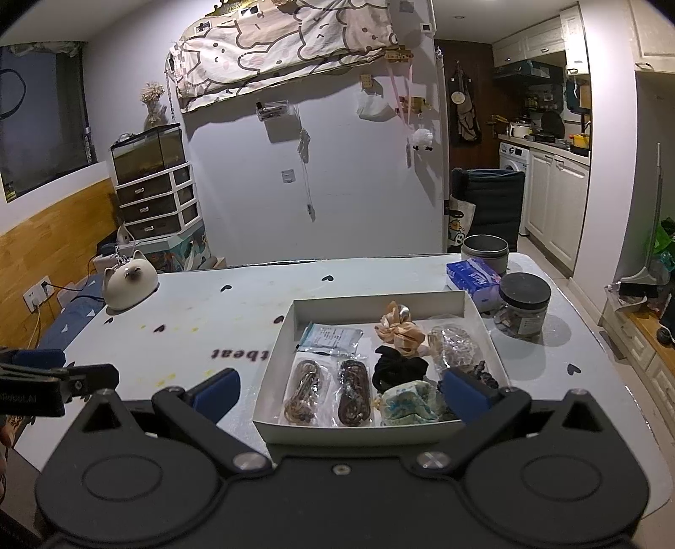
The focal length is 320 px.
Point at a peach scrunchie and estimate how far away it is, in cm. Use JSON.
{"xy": [399, 330], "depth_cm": 49.7}
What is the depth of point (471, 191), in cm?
129.9
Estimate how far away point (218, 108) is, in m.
1.132
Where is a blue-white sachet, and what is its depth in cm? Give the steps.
Pixel: (331, 338)
Edges: (302, 335), (358, 344)
Size in pixels = √((358 - 302)² + (344 - 335)²) = 57 px
Physical size ≈ 10.1 cm
Depth = focal length × physical size / size in pixels = 320 × 10.1 / 57 = 56.7 cm
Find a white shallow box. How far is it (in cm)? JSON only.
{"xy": [382, 301], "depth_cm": 56.2}
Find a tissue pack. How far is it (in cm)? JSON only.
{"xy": [474, 275], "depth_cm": 56.5}
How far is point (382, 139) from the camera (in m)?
1.180
